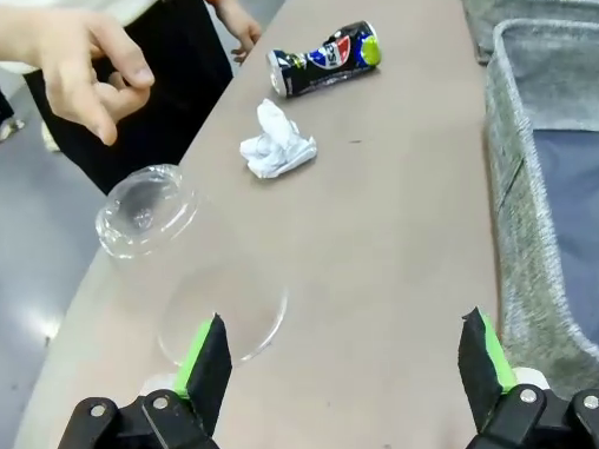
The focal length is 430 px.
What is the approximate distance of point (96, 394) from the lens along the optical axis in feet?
0.859

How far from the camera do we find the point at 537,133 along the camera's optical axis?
309 millimetres

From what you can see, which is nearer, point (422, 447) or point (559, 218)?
point (422, 447)

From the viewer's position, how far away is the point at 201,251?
1.062 ft

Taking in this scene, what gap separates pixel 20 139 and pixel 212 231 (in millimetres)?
3356

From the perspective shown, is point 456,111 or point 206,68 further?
point 206,68

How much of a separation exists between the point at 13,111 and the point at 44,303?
260.2 cm

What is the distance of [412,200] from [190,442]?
0.258 m

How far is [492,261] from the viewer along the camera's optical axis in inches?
10.09

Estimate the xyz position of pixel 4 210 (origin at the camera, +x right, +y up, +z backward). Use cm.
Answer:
(-184.4, 7.8, -221.9)

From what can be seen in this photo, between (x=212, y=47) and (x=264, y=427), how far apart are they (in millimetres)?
659

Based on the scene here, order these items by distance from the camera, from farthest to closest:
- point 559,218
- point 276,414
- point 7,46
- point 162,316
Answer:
point 7,46 → point 162,316 → point 559,218 → point 276,414

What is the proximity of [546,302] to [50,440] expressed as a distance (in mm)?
319

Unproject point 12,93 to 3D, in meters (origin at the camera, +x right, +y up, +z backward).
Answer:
(-3.030, 1.344, -3.625)

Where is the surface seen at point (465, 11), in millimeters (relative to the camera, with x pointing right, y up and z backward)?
(218, 283, -488)

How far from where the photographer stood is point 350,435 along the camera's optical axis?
21.1 centimetres

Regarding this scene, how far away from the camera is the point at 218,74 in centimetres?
72.7

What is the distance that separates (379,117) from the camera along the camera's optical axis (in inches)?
14.94

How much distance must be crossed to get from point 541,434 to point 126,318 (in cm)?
28.8

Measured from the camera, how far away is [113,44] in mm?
289

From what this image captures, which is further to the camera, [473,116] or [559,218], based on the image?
[473,116]

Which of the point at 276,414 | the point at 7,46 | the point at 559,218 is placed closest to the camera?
the point at 276,414

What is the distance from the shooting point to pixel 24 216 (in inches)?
83.09
